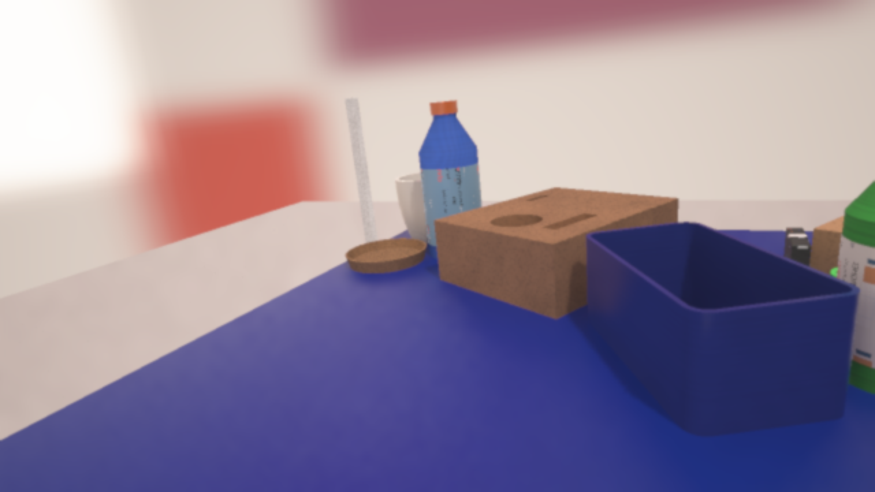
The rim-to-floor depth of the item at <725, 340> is 2.5 in.
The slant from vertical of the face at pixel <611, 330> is 0 degrees.
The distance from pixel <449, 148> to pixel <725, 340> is 14.0 in.
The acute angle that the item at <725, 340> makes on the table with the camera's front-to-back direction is 2 degrees.
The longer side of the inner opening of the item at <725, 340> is 5.8 in.
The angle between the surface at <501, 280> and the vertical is 0 degrees.
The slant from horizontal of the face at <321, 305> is 0 degrees.
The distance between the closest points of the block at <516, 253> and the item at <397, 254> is 2.2 in.
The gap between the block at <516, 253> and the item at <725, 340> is 0.6 in.
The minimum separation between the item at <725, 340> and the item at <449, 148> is 7.8 in.
